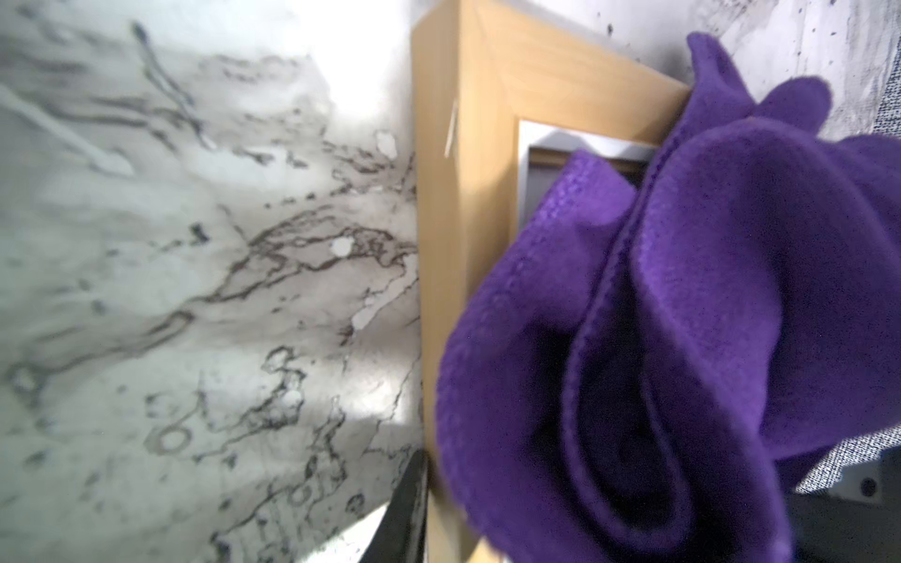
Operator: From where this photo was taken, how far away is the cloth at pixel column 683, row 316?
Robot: 7.5cm
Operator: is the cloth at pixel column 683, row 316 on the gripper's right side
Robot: yep
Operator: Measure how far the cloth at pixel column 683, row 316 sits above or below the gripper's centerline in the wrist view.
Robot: 4.7cm up
